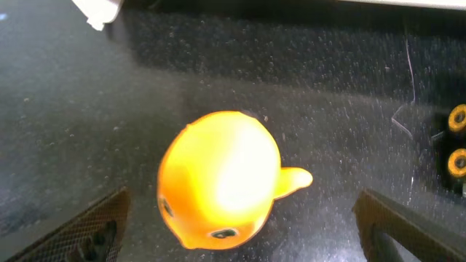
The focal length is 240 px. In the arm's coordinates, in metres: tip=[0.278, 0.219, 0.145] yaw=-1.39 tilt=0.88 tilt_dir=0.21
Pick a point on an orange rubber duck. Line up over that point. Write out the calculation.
Orange rubber duck: at (220, 179)
Going straight down, the gripper lands at: (228, 219)
Error right in the picture ≈ -0.003 m
Error up in the picture ≈ 0.015 m
Picture right, in the arm's axes = (cos(yaw), sin(yaw)) = (cos(-1.39), sin(-1.39)) = (0.180, -0.984)
Picture up, in the arm's axes = (-sin(yaw), cos(yaw)) = (0.984, 0.180)
Move = error right * picture right + error up * picture up = -0.003 * (0.180, -0.984) + 0.015 * (0.984, 0.180) = (0.014, 0.006) m
Target = tip + move = (0.278, 0.219) + (0.014, 0.006) = (0.292, 0.225) m
Distance to move = sqrt(0.014^2 + 0.006^2) = 0.015 m
Lined up before moving (within 0.02 m)? 0.015 < 0.02, so yes
